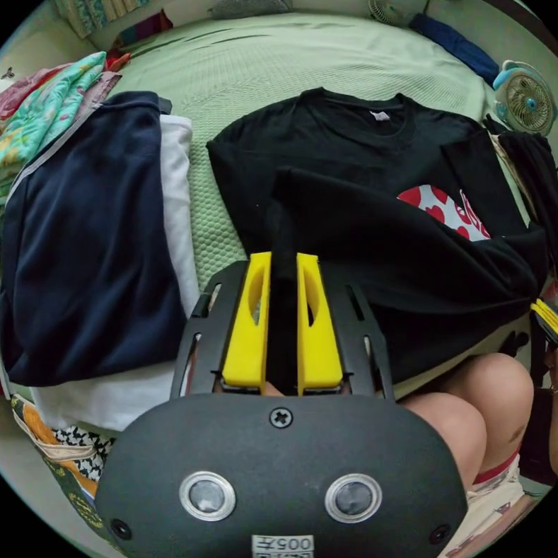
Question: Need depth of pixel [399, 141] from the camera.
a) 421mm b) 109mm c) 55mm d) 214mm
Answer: d)

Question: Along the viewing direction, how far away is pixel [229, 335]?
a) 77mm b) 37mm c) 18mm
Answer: a)

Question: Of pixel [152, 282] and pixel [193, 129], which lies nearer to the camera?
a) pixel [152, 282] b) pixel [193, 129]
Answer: a)

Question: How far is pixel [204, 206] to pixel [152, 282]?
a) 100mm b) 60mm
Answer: a)

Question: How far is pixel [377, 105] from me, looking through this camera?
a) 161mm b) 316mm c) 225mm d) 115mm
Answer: c)

